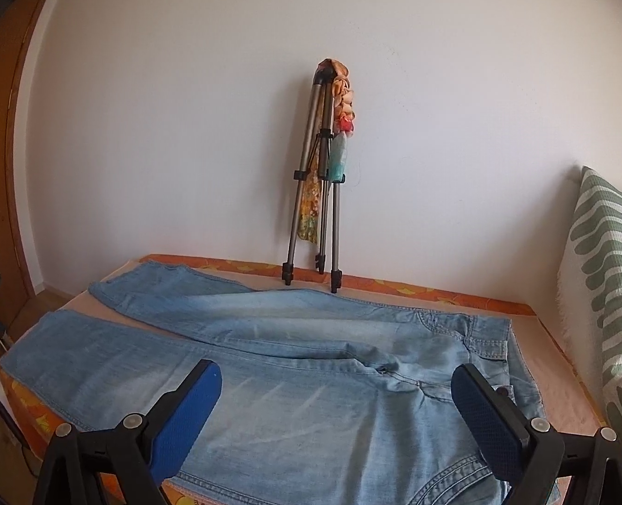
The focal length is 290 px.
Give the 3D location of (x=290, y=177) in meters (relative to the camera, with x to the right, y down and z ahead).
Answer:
(-0.049, -0.176, 0.658)

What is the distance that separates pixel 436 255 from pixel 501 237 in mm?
175

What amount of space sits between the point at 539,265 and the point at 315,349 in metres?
0.619

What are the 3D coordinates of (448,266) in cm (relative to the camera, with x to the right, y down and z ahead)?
(33.1, 3.1, 63.5)

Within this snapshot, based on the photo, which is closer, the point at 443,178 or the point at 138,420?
the point at 138,420

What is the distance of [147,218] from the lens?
767mm

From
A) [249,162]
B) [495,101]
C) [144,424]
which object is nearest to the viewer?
[144,424]

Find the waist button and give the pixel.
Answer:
(503, 391)

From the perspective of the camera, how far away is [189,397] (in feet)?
0.274

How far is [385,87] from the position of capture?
1.734 ft

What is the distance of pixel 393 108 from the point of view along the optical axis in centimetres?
54.1

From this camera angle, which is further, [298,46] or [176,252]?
[176,252]

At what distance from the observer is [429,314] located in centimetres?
49.4

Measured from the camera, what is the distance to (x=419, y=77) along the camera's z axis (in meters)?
0.501

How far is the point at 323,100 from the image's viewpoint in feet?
1.666

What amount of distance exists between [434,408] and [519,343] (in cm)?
30.3

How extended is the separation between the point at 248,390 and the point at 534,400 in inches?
15.95

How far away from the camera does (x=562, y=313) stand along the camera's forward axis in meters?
0.443
